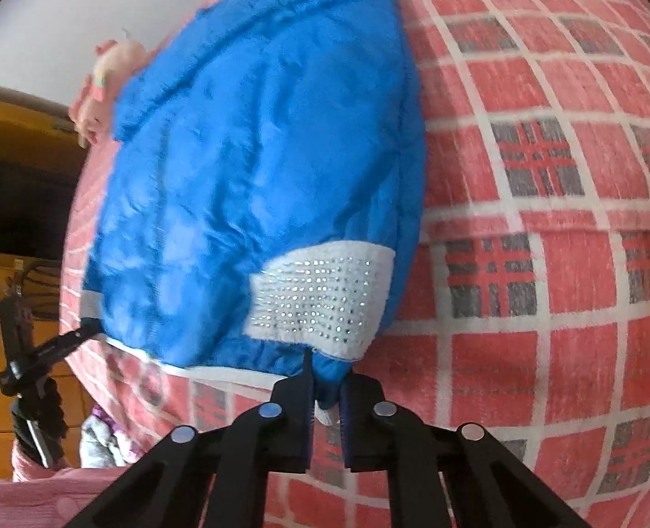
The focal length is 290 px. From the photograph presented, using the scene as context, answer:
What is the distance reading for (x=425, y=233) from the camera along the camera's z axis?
0.128 metres

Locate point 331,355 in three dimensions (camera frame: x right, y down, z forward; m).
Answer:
(0.002, 0.034, 0.102)

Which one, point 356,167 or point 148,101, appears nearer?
point 356,167

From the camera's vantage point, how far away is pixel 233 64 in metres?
0.196

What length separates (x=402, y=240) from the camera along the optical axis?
0.374 ft

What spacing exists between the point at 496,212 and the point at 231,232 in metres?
0.145

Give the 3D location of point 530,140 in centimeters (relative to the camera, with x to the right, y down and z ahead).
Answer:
(10.2, -6.4, 10.5)

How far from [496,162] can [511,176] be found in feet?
0.033

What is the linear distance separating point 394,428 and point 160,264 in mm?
219

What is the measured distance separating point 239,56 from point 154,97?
0.567 feet

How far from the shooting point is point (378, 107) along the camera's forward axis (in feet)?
0.384

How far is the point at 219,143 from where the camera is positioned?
178mm

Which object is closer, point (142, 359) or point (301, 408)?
point (301, 408)

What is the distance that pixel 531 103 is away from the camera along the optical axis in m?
0.104

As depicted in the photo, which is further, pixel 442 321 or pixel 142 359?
pixel 142 359

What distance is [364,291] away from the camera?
10.6 cm

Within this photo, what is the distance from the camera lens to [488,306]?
0.361 ft

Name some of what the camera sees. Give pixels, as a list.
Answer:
- pink plush toy [108, 81]
- studded band [321, 300]
